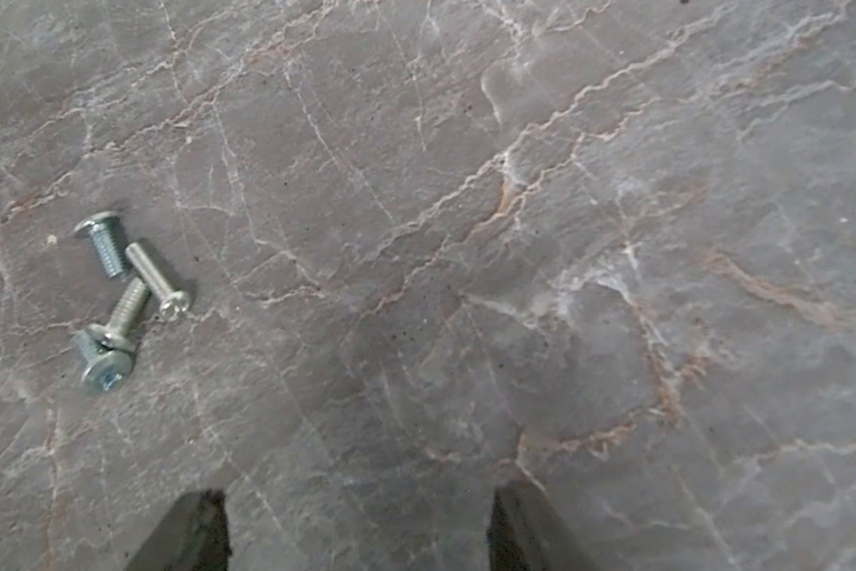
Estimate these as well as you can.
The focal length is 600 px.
Q: Straight-line distance, gripper fingertips to the stubby screw seen at (170, 297)? Don't use digits.
A: Seven centimetres
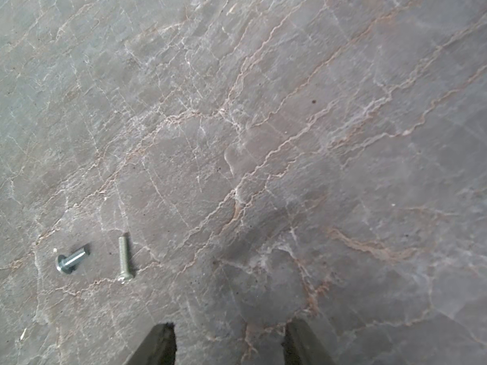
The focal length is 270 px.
Q: Straight-line distance, gripper fingertips to the stubby screw seen at (126, 274)? Don't use digits.
A: Seven centimetres
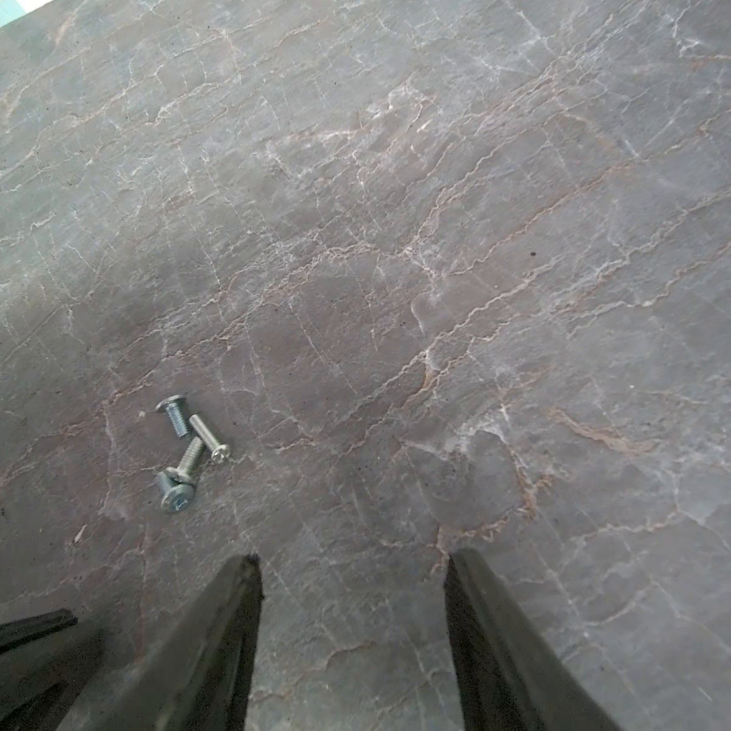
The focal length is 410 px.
Q: Straight-line distance, gripper fingertips to the stubby screw seen at (220, 450)? Don't use digits.
A: Eight centimetres
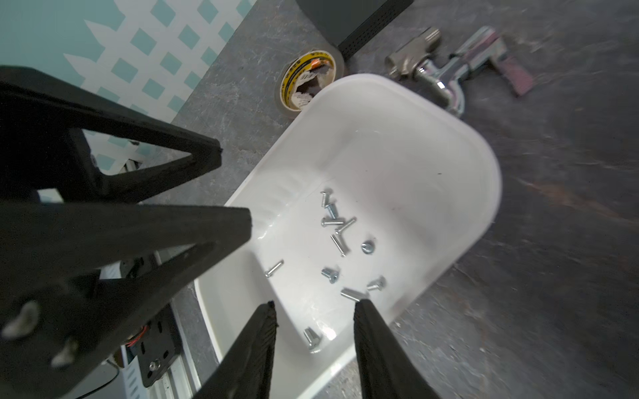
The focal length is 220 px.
Q: Straight-line distance, gripper fingertips to the screw seen at (353, 219)? Don't use digits.
A: Fourteen centimetres
